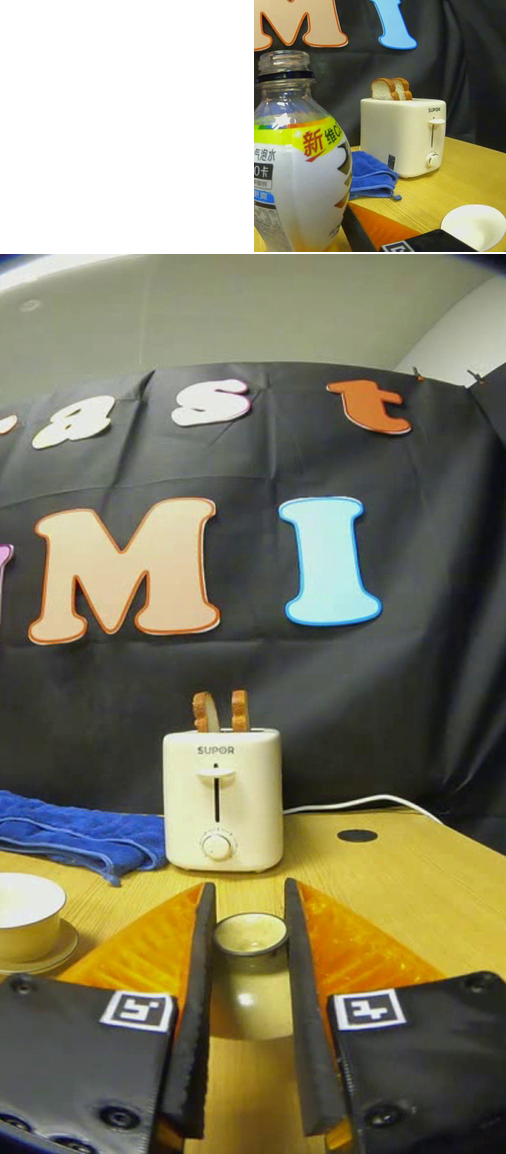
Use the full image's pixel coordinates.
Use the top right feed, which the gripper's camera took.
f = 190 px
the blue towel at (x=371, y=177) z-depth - 14.3 in
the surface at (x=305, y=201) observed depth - 2.9 in
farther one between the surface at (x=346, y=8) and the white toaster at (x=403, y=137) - the surface at (x=346, y=8)
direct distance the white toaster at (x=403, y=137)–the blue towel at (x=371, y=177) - 4.5 in
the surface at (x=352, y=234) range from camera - 4.3 in
